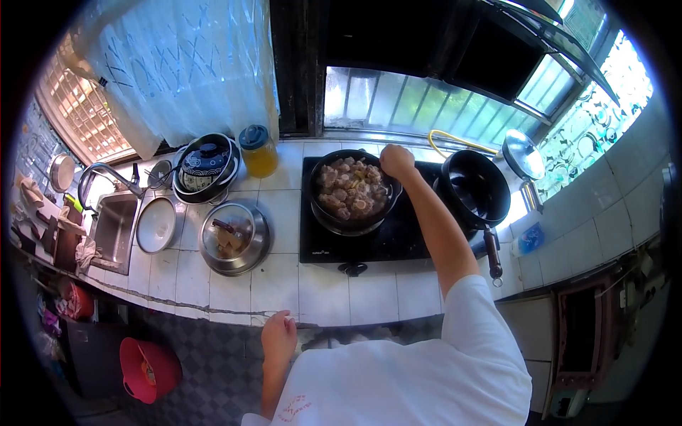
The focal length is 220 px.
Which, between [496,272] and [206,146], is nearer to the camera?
[496,272]

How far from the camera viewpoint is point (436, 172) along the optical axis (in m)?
0.748

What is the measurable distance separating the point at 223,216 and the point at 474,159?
88.9 cm

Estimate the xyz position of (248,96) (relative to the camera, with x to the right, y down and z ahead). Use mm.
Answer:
(-298, -380, 554)

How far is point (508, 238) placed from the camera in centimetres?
76.8

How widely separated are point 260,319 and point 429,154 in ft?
3.014

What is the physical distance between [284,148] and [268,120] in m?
0.174

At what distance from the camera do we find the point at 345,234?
2.041 ft

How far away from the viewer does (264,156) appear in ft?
2.229

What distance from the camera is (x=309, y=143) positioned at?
2.727 ft

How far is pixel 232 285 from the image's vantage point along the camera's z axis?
60.3 cm

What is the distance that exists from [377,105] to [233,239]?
2.425ft

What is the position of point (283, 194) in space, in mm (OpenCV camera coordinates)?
(-215, -89, 744)

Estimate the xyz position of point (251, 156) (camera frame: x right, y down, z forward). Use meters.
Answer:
(-0.311, -0.211, 0.663)

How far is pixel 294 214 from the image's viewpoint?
710mm

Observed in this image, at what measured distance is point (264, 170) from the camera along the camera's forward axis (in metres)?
0.729

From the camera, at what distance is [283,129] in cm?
80.5

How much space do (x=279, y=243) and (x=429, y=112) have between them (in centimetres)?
79.9

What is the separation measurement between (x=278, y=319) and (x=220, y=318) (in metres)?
0.305
